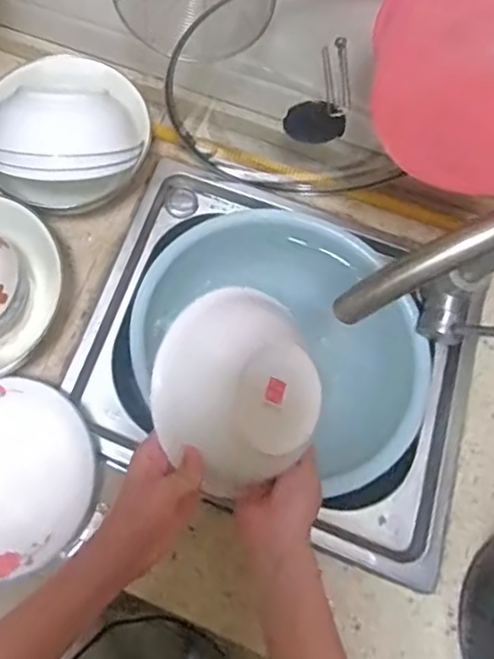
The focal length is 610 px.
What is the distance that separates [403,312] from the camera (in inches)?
30.13

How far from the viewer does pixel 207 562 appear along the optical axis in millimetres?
675

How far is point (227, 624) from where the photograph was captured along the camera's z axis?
660 mm

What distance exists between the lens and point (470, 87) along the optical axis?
16.59 inches

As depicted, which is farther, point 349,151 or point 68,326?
point 349,151

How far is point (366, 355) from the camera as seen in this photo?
0.78m

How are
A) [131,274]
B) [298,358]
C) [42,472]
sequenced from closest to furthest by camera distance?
[298,358], [42,472], [131,274]

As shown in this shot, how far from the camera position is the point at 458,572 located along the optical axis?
2.311 feet

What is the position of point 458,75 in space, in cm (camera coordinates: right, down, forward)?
(14.2, -17.5, 42.0)

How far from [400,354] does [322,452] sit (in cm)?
14.5

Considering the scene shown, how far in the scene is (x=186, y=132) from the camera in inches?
29.66

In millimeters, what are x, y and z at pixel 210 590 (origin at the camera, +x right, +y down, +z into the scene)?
(-43, 246, 669)

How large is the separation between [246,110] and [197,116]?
63 mm

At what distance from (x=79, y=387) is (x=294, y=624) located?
0.33 meters

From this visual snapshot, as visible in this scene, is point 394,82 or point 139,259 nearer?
point 394,82

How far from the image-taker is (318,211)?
77.6 cm

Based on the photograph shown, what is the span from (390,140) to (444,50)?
7.4 centimetres

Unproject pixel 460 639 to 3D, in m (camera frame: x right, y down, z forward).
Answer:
(0.191, 0.277, 0.690)

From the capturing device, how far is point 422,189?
0.74 metres

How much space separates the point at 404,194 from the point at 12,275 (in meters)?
0.46

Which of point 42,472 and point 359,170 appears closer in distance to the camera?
point 42,472

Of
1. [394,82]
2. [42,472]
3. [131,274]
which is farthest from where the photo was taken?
[131,274]

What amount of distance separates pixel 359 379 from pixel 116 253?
1.049ft
